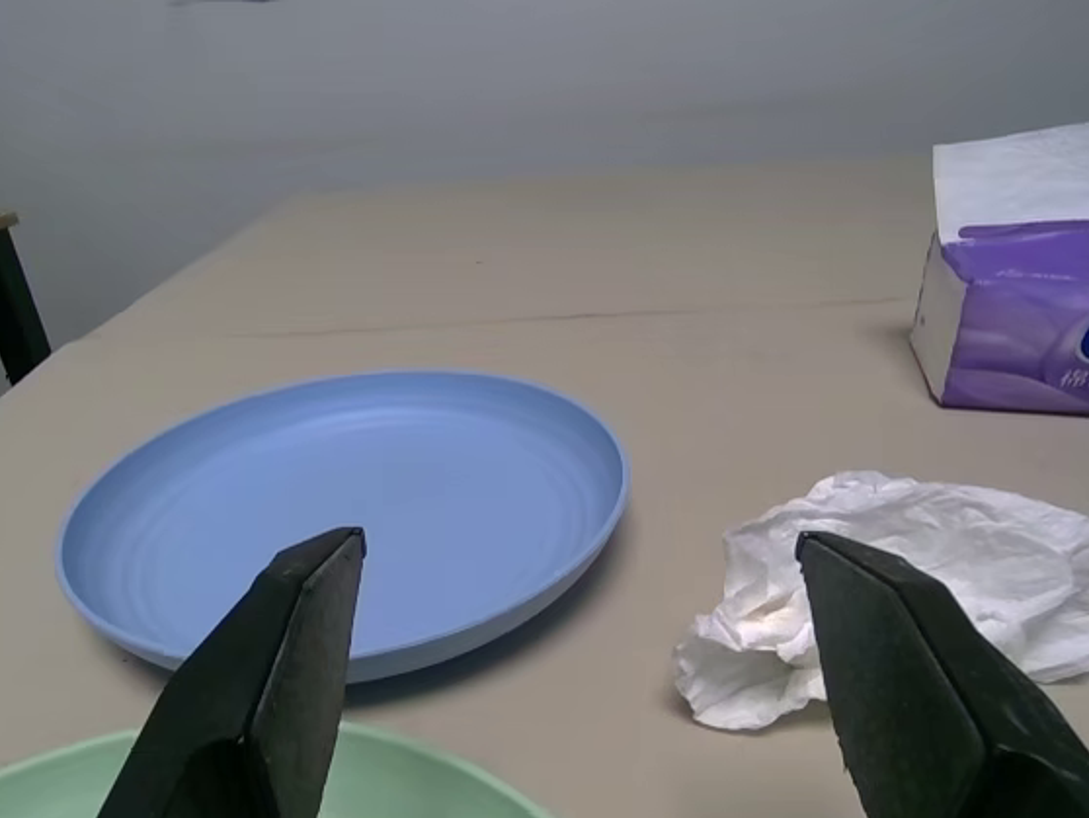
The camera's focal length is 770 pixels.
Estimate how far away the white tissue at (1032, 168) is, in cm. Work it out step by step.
Actual size ≈ 3.9 cm
Edges: (1028, 133), (1040, 218)
Size in pixels = √((1040 - 1028)² + (218 - 133)²) = 86 px
Distance = focal length × actual size / size in pixels = 770 × 3.9 / 86 = 34.9 cm
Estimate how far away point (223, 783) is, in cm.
7.8
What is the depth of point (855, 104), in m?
1.234
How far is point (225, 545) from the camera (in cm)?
26.4
